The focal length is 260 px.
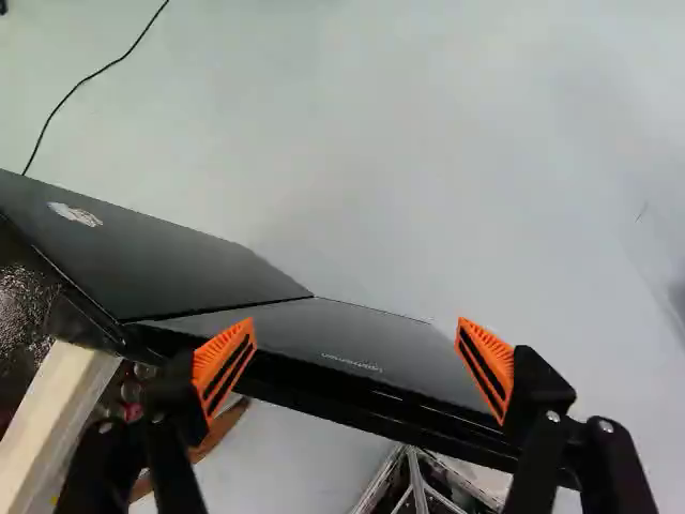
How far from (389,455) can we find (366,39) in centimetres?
173.2

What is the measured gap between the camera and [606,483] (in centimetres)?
8.2

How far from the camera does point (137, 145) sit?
1.21 meters

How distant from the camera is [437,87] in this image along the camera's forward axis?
1.07m

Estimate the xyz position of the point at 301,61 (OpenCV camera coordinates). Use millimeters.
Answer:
(-235, -933, 1151)

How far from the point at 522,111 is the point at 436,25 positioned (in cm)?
54.0

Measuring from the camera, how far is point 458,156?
1.03m

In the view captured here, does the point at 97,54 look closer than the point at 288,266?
No

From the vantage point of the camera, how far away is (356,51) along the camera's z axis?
1.12 m

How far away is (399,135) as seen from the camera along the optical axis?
1.07 m

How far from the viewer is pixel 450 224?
1011 mm

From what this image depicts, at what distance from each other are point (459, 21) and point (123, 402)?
1.76 meters

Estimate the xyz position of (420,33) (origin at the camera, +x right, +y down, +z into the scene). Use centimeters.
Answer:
(29.2, -101.7, 109.8)

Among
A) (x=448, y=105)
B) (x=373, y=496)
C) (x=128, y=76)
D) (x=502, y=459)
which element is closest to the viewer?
(x=502, y=459)

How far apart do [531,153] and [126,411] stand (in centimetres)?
150.4

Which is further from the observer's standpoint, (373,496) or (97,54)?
(97,54)

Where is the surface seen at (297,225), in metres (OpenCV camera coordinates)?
(-0.236, -0.176, 1.082)

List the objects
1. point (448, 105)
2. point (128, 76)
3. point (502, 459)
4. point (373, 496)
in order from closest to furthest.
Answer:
1. point (502, 459)
2. point (373, 496)
3. point (448, 105)
4. point (128, 76)

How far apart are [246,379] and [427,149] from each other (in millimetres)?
1079

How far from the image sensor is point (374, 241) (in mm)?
1035

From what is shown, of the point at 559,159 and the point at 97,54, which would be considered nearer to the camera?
the point at 559,159

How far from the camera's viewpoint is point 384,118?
108.3 centimetres

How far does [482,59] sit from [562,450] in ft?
4.68
